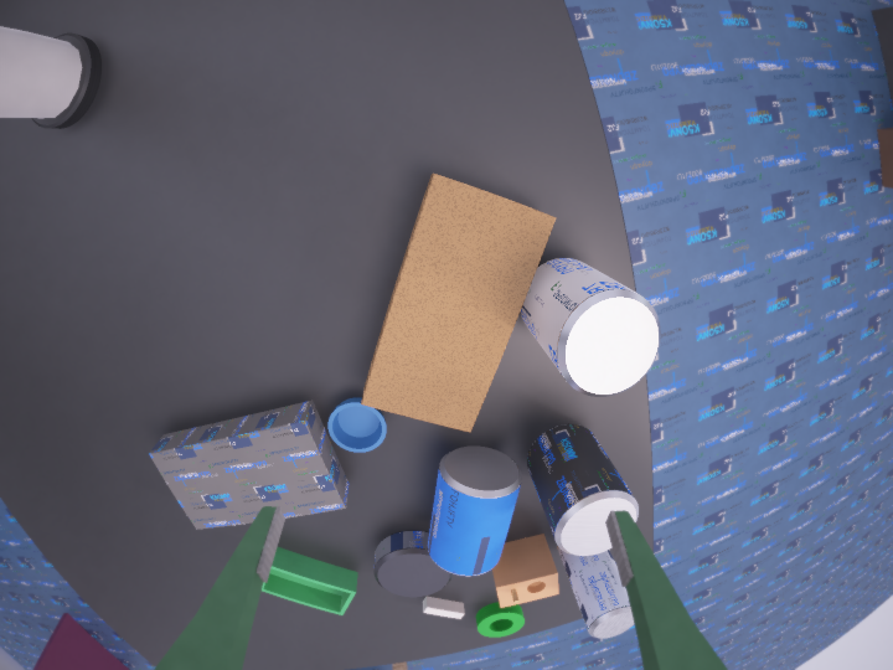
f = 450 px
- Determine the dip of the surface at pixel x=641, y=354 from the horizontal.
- Approx. 0 deg.
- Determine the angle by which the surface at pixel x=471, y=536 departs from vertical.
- Approx. 82 deg.
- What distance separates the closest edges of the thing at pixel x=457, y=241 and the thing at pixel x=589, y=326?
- Approx. 0.5 centimeters.
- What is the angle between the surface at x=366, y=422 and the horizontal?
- Approx. 0 deg.
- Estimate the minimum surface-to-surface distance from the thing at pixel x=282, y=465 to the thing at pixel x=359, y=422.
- Approx. 0.8 centimeters.
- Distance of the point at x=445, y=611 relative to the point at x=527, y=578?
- Approx. 13.9 centimeters.
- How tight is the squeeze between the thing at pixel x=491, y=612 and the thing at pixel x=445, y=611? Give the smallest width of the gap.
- Approx. 2.9 centimeters.
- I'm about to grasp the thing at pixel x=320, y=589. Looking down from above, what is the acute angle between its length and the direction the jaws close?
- Approx. 25 deg.
